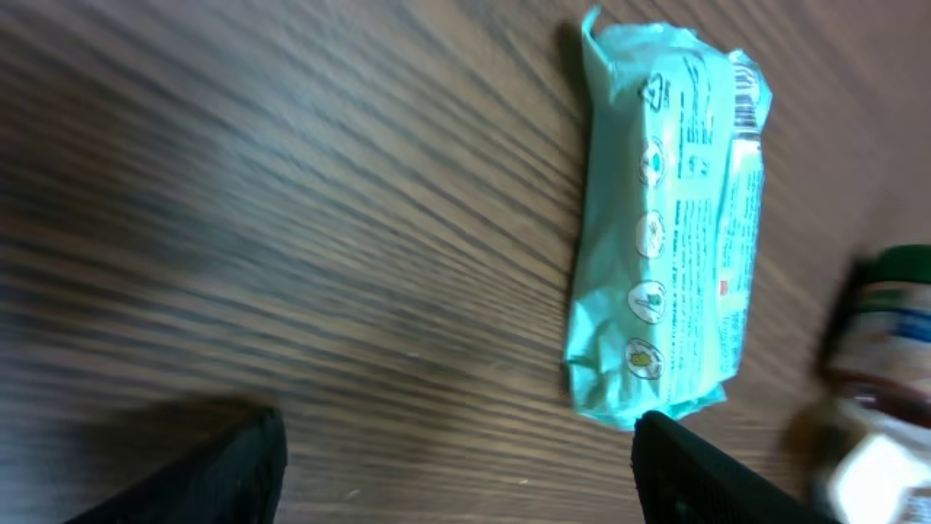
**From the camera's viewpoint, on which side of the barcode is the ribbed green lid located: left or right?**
right

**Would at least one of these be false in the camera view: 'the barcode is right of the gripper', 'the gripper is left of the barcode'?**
no

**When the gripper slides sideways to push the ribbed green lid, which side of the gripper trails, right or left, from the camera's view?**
left

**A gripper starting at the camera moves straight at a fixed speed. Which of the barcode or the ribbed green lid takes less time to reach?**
the barcode

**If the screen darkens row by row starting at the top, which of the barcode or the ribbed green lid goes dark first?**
the barcode

